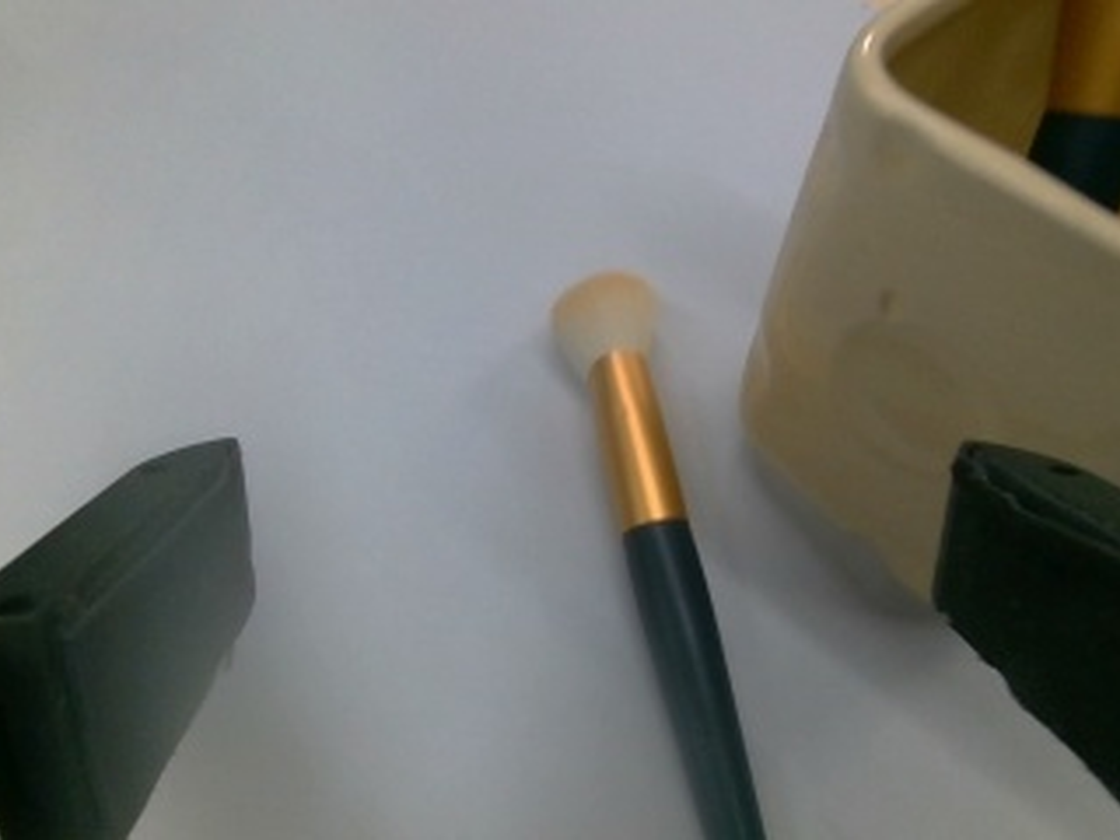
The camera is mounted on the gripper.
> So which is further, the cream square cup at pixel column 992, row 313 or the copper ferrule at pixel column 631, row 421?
The copper ferrule
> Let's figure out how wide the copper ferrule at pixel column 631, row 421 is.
1.6 centimeters
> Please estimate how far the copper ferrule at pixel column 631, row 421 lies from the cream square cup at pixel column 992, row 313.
9.0 centimeters
